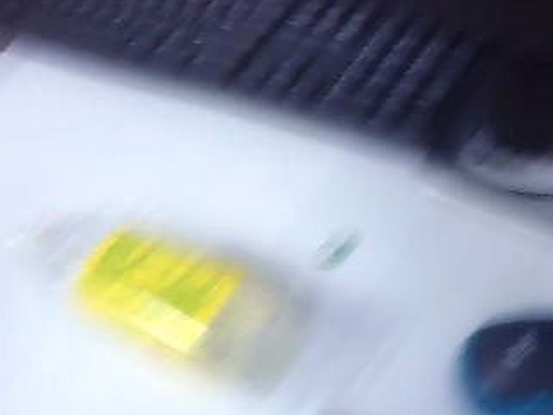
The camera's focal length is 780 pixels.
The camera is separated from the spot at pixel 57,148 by 56.6 cm.
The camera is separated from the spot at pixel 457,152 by 45.9 cm.
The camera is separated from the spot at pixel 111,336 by 45.1 cm.
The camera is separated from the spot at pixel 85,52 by 59.5 cm.
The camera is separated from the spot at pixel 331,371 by 39.9 cm.
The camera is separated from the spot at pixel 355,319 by 41.5 cm.
